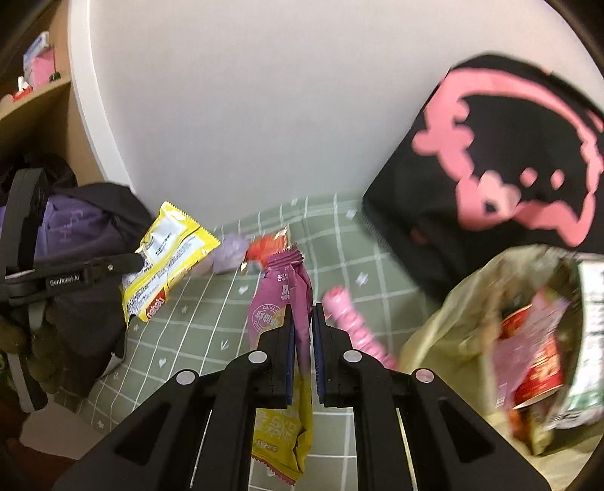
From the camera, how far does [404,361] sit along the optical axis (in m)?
0.179

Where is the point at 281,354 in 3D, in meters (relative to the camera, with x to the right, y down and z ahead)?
(-0.008, 0.038, 0.080)

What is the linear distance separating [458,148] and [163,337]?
0.480 meters

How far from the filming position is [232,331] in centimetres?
30.2

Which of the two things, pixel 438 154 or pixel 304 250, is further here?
pixel 304 250

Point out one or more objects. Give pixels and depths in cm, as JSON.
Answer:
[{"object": "pink caterpillar toy", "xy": [350, 324], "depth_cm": 25.9}, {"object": "open yellowish trash bag", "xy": [471, 302], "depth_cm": 15.1}]

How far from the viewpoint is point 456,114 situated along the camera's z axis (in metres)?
0.187

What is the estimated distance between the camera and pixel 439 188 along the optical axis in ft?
0.719

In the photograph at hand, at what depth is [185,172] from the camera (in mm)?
383

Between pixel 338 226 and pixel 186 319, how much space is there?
0.904 feet

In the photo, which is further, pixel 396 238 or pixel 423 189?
pixel 396 238

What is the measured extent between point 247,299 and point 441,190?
11.83 inches

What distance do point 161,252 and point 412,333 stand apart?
287mm

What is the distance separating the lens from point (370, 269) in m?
0.290

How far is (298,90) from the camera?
265 millimetres

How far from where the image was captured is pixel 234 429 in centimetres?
4.5

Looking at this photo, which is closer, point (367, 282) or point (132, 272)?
point (132, 272)

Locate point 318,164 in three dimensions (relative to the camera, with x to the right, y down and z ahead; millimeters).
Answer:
(26, -135, 342)
